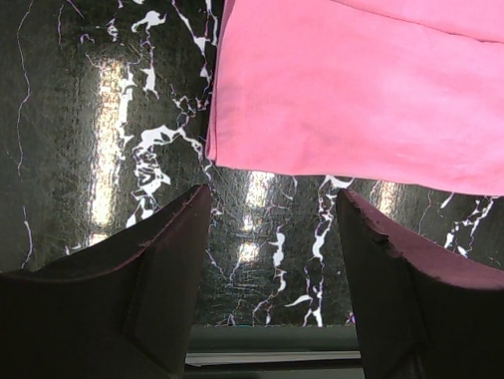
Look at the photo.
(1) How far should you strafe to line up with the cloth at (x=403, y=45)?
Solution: 96 mm right.
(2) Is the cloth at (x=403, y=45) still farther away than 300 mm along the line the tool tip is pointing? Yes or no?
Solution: no
